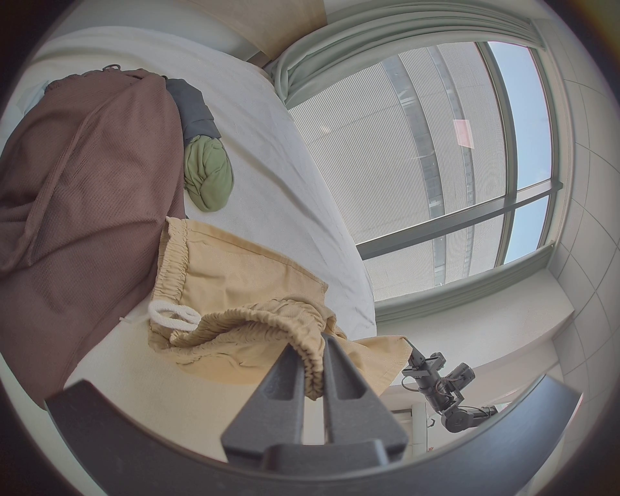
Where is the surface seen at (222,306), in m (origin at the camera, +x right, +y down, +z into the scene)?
(-0.112, 0.074, 0.192)

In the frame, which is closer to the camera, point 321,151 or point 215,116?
point 215,116

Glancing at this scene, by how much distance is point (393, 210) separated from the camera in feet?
4.246

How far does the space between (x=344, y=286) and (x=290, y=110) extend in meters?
1.142

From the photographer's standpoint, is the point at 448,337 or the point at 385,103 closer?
the point at 385,103

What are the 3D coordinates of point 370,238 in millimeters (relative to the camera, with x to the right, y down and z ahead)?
(565, -95, 1492)

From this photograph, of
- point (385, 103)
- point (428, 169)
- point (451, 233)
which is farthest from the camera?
point (451, 233)

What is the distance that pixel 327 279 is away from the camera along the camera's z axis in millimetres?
592

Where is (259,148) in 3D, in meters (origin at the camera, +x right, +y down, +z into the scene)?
(-0.145, -0.289, 0.430)

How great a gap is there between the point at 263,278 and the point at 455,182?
63.02 inches

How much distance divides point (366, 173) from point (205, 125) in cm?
115.5

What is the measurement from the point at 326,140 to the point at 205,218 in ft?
3.562

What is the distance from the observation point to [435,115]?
0.784m

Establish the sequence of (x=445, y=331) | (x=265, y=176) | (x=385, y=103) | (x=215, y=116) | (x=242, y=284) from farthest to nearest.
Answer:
(x=445, y=331), (x=385, y=103), (x=265, y=176), (x=215, y=116), (x=242, y=284)

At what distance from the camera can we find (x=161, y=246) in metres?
0.148

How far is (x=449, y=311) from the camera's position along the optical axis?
155.1 centimetres

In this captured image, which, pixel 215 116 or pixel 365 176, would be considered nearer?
pixel 215 116

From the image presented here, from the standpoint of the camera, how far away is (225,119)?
0.317 meters

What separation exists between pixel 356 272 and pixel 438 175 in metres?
1.012

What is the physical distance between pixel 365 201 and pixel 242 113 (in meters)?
1.098

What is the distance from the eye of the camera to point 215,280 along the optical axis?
196 millimetres

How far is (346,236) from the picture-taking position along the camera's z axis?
1.162 metres

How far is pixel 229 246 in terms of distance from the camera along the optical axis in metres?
0.252
